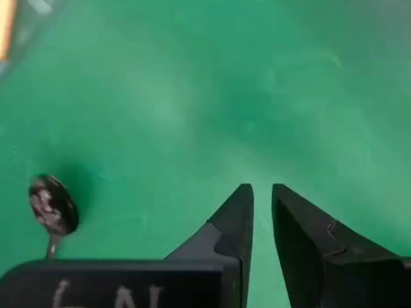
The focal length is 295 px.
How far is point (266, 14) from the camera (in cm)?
21.5
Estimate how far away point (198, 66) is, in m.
0.222
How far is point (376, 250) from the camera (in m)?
0.062
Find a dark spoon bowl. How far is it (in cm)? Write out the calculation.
Pixel: (52, 205)
Endpoints: (37, 219), (76, 206)
Apparent size = sqrt((76 - 37)^2 + (219 - 206)^2) = 41 px
Actual size ≈ 3.2 cm
Distance from the camera = focal length * actual size / apparent size = 295 * 3.2 / 41 = 23.0 cm
